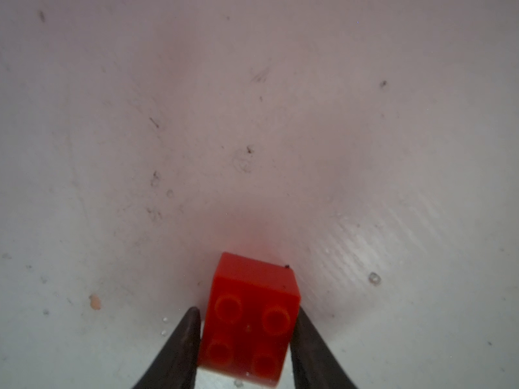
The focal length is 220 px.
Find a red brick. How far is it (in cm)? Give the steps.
Pixel: (248, 323)
Edges: (207, 309), (293, 330)
Size in pixels = √((293 - 207)² + (330 - 309)²) = 89 px
True size ≈ 3.3 cm
Depth = focal length · true size / size in pixels = 220 · 3.3 / 89 = 8.2 cm
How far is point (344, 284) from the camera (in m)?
0.096
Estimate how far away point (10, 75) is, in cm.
9.3
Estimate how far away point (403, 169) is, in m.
0.087
